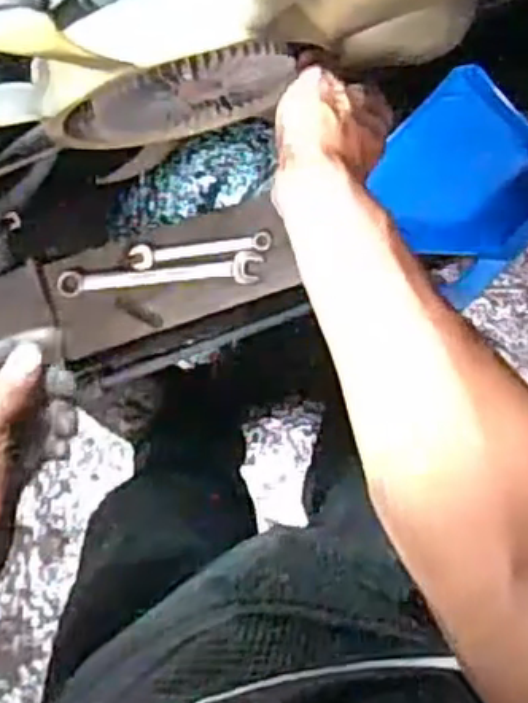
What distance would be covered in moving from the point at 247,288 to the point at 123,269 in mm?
114

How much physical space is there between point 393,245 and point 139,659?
0.744 ft

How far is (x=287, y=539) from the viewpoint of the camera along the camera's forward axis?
52.6 centimetres

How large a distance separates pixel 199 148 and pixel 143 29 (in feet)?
1.12

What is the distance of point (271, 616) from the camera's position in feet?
1.60

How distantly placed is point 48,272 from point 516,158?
0.43m

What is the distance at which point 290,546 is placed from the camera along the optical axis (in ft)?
1.71

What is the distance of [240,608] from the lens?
49.4 cm

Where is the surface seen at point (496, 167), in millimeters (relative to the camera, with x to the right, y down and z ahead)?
(205, -160, 798)

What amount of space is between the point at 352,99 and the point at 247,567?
26.4cm

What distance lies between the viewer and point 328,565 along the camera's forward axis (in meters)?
0.50

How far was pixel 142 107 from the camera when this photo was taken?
2.007ft

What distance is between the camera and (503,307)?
1353mm

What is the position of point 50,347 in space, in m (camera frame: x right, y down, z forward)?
(-0.120, -0.006, 0.572)

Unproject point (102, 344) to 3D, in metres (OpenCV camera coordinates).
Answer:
(-0.143, -0.012, 0.901)

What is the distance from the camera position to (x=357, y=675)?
0.43 metres

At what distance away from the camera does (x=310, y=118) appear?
53.9cm
